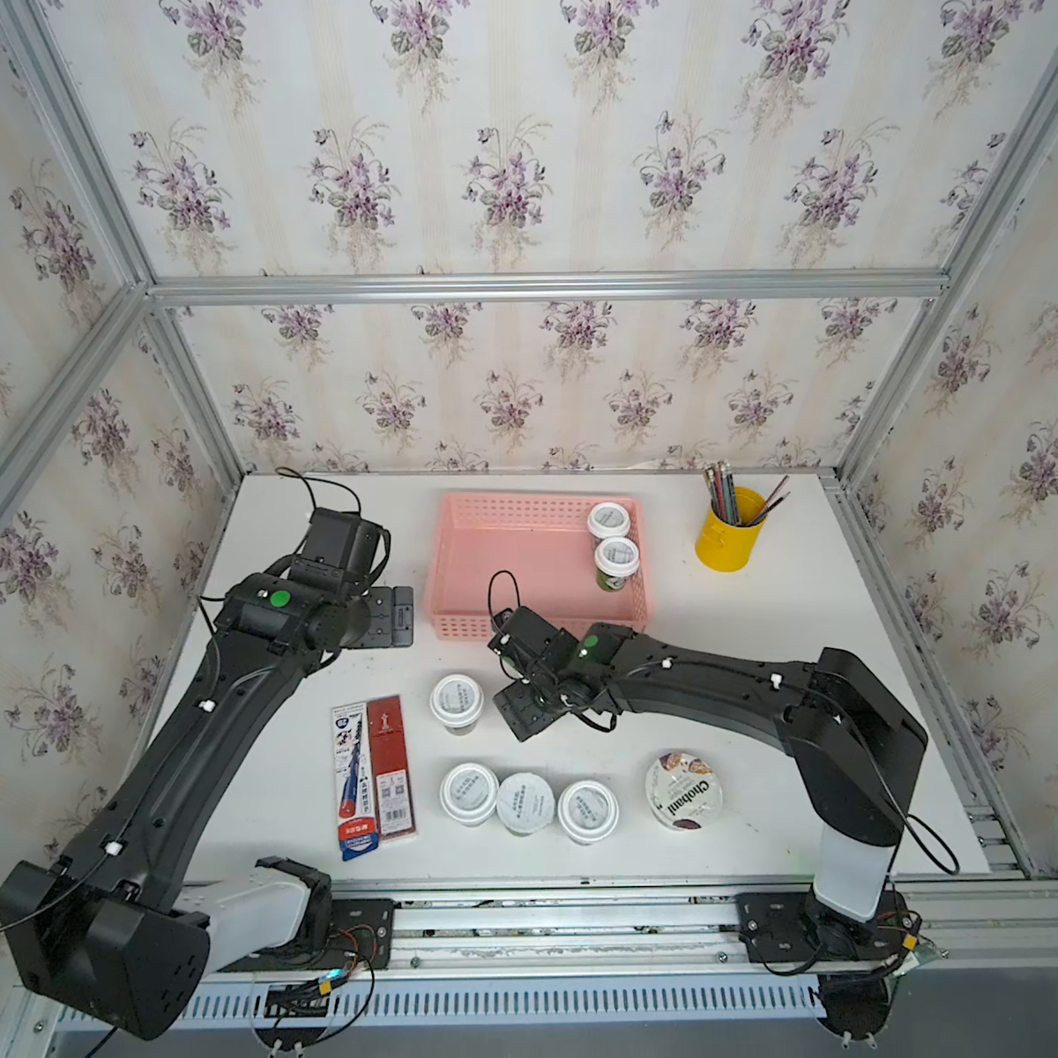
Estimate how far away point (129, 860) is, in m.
0.391
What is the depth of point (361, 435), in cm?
119.9
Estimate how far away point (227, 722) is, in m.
0.450
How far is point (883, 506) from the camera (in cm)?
118.8
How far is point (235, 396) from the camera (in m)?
1.126
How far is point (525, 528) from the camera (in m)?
1.135
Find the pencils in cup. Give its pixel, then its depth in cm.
(723, 488), 101.0 cm
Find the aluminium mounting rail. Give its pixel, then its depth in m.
(578, 936), 0.760 m
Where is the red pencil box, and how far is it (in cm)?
(393, 788), 84.3 cm
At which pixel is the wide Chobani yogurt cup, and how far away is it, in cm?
(684, 791), 80.8 cm
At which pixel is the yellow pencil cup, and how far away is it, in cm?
(718, 546), 103.2 cm
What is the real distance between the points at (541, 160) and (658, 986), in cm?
102.6
